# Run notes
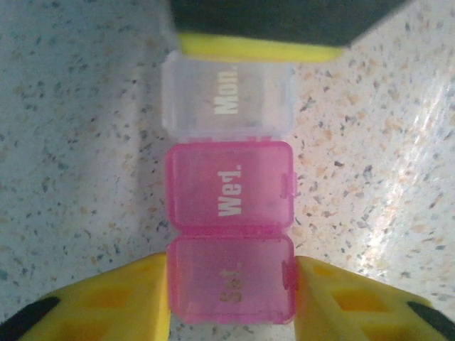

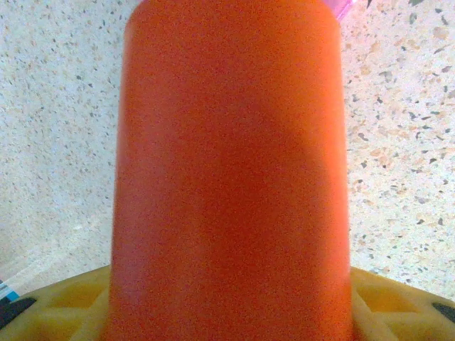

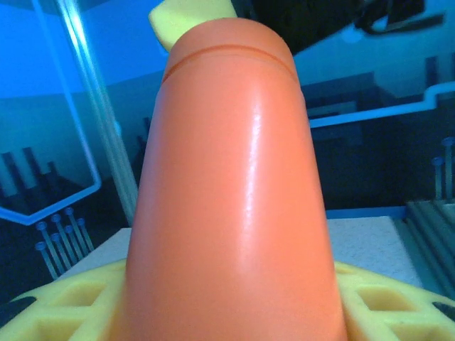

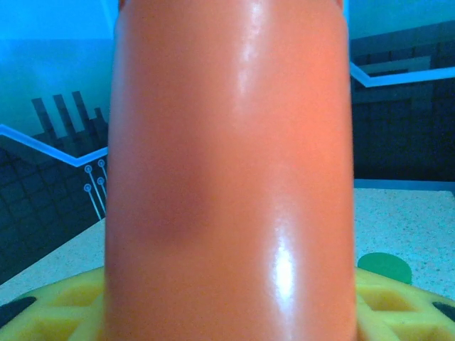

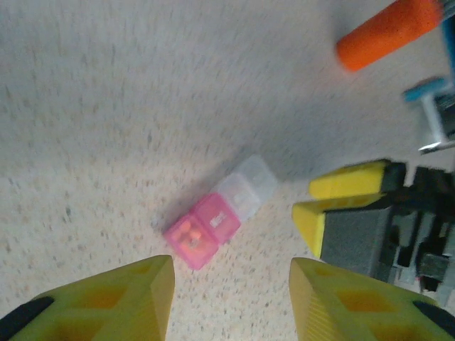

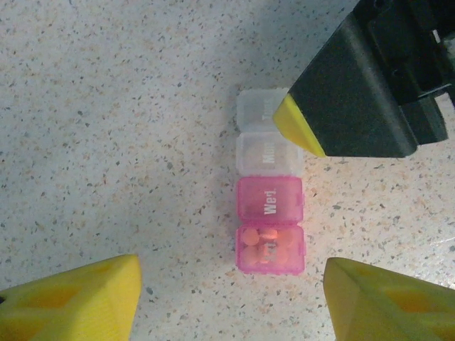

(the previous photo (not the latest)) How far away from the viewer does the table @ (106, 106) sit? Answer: 22.9 centimeters.
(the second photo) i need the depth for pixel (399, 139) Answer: It's roughly 12.0 centimeters from the lens.
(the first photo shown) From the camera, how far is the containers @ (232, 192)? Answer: Close to 8.7 centimeters.
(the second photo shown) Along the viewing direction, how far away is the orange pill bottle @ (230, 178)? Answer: The orange pill bottle @ (230, 178) sits about 5.1 centimeters away.
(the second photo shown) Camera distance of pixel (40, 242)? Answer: The camera is 33.9 centimeters from pixel (40, 242).
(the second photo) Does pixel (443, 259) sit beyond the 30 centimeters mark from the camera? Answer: no
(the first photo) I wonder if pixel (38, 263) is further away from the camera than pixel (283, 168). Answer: yes
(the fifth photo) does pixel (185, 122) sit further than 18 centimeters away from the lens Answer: yes
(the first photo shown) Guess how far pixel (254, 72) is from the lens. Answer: Close to 8.6 centimeters.
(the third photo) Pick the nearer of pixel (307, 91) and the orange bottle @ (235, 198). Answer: Pretty sure it's the orange bottle @ (235, 198).
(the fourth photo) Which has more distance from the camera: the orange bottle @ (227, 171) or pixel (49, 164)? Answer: Pixel (49, 164) is farther.
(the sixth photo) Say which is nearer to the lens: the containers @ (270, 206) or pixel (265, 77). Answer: Pretty sure it's the containers @ (270, 206).
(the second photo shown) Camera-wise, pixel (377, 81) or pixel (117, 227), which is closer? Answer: pixel (117, 227)
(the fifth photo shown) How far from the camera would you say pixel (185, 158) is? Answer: The depth is 25.5 centimeters.
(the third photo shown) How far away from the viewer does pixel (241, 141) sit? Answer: That's 6.2 centimeters.
